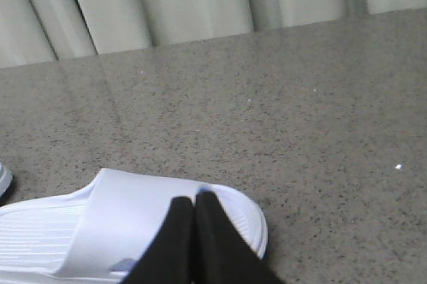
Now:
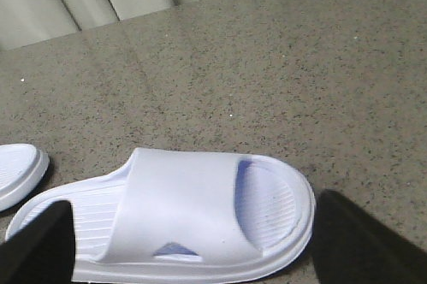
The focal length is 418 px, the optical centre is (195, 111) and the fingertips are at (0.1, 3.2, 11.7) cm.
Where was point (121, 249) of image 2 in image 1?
[77, 263]
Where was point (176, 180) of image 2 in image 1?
[138, 200]
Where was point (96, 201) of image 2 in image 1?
[55, 219]
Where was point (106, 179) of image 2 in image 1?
[68, 198]
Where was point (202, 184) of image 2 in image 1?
[162, 205]
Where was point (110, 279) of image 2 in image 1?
out of view
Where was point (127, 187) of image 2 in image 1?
[88, 207]
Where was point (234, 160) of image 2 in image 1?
[194, 186]
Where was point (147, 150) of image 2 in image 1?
[112, 171]
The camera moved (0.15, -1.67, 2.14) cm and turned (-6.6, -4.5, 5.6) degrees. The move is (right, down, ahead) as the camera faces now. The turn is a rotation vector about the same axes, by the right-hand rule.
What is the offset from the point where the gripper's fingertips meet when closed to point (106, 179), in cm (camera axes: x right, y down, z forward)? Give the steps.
Match in image 1: (68, 198)
Lens distortion: small
With the camera's turn undone = (68, 198) rotated by (6.6, 4.5, -5.6) degrees = (111, 157)
Parallax in y = 157 - 179 = -22 px
Pixels from centre = 157 - 111 = 46 px
Depth = (focal length · move down - pixels from centre · move ahead) / parallax = (418 · (-1.67) - 46 · 2.14) / (-22) = (-698.06 - 98.44) / (-22) = -796.5 / (-22) = 36.2 cm
Right of the camera = (x - centre x) · depth / focal length = (106 - 195) · 36.2 / 418 = -7.7 cm
Down from the camera = (y - centre y) · depth / focal length = (179 - 111) · 36.2 / 418 = 5.9 cm
From the fingertips = (right, down, depth) - fingertips = (-7.7, 5.9, 36.2) - (0.1, 3.2, 11.7) = (-7.8, 2.7, 24.5) cm
Between the fingers? no
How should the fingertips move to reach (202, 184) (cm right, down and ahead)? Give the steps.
Match in image 1: (162, 205)
Lens distortion: small
With the camera's turn undone = (162, 205) rotated by (6.6, 4.5, -5.6) degrees = (202, 156)
Parallax in y = 156 - 184 = -28 px
Pixels from centre = 156 - 111 = 45 px
Depth = (focal length · move down - pixels from centre · move ahead) / parallax = (418 · (-1.67) - 45 · 2.14) / (-28) = (-698.06 - 96.3) / (-28) = -794.36 / (-28) = 28.4 cm
Right of the camera = (x - centre x) · depth / focal length = (202 - 195) · 28.4 / 418 = 0.5 cm
Down from the camera = (y - centre y) · depth / focal length = (184 - 111) · 28.4 / 418 = 5.0 cm
From the fingertips = (right, down, depth) - fingertips = (0.5, 5.0, 28.4) - (0.1, 3.2, 11.7) = (0.4, 1.8, 16.7) cm
Between the fingers? no
